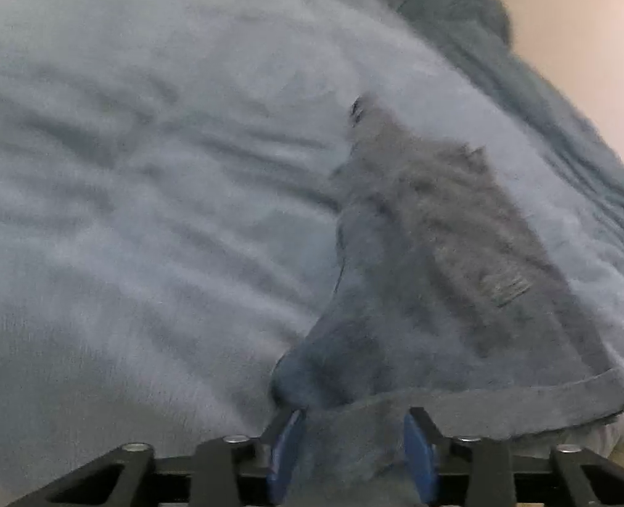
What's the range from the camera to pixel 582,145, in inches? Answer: 41in
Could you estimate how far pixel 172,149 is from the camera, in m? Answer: 0.36m
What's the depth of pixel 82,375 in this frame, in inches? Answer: 7in
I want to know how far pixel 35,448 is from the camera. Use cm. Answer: 14cm
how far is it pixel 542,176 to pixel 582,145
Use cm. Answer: 56cm
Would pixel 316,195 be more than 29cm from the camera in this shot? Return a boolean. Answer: true
